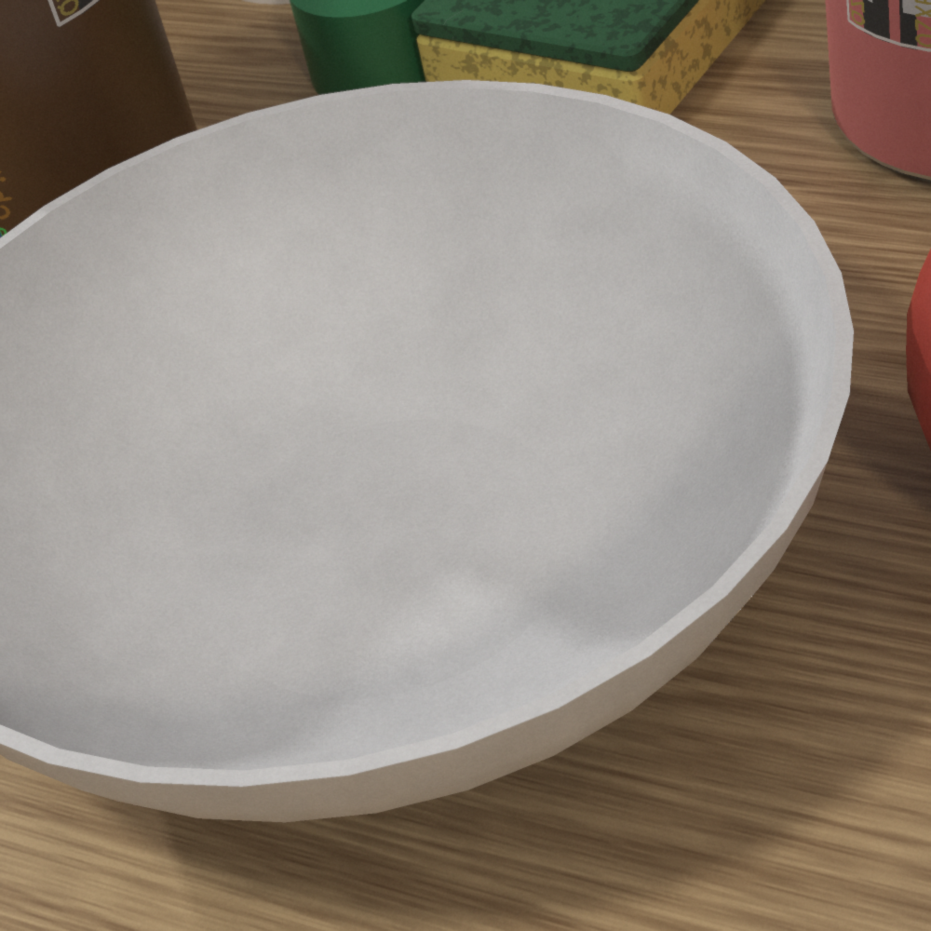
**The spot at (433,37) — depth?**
501mm

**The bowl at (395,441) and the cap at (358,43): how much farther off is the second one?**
90mm

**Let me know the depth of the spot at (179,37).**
567mm

